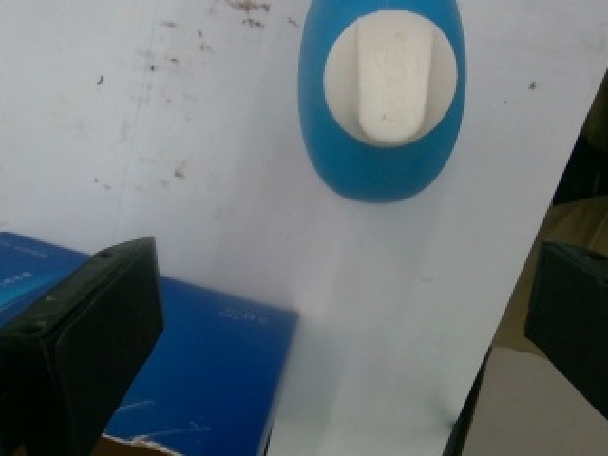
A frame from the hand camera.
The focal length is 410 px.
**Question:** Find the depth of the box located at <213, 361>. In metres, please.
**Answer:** About 0.229 m.

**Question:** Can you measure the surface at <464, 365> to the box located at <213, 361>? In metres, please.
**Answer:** About 0.191 m.

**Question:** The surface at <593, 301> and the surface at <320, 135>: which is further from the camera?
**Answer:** The surface at <320, 135>.

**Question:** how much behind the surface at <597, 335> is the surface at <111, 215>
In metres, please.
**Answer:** About 0.238 m.

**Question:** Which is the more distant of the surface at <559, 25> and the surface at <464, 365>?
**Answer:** The surface at <464, 365>.

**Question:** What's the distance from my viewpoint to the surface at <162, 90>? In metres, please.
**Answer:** About 0.293 m.

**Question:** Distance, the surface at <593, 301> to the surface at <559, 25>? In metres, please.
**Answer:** About 0.259 m.

